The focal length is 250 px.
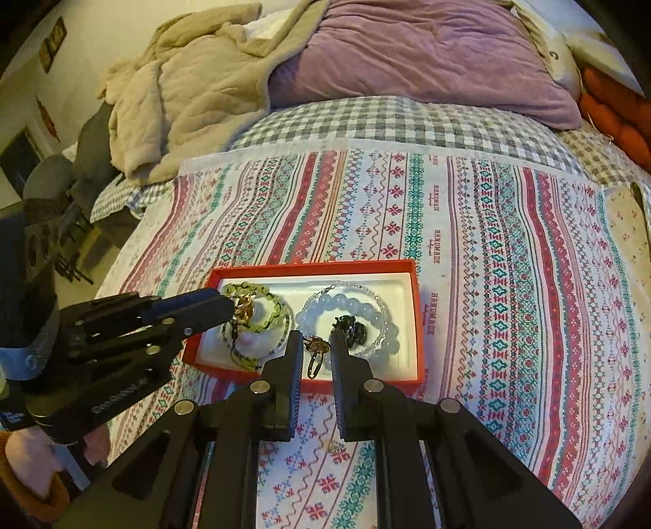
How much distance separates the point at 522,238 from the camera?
21.9cm

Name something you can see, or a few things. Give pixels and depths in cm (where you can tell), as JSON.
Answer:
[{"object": "red box", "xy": [312, 267], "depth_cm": 21.1}, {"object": "green bracelet", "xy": [260, 291]}, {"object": "purple pillow", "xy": [427, 52]}, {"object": "beige quilt", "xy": [183, 93], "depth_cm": 53.2}, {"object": "gold hoop earring", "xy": [314, 357]}, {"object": "blanket", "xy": [508, 285], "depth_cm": 20.3}]

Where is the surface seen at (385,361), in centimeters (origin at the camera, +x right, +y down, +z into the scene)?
(4.8, 6.2, 17.0)

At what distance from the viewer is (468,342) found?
18.8 cm

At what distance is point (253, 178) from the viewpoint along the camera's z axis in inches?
14.87

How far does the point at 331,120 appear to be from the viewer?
1.290ft

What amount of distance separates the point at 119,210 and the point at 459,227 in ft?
3.366

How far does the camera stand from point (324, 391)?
18.2 centimetres

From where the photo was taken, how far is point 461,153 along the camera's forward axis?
28.6 cm

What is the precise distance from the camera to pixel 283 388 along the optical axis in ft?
0.261

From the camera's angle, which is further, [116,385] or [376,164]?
[376,164]

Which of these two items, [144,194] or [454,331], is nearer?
[454,331]

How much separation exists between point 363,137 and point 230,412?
0.401 m

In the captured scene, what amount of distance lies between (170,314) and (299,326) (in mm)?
100

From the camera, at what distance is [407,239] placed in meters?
0.262

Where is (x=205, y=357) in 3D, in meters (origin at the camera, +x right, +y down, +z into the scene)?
(-0.097, 0.070, 0.192)

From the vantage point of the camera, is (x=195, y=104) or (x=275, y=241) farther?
(x=195, y=104)

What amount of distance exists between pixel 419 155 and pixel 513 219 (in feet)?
0.509
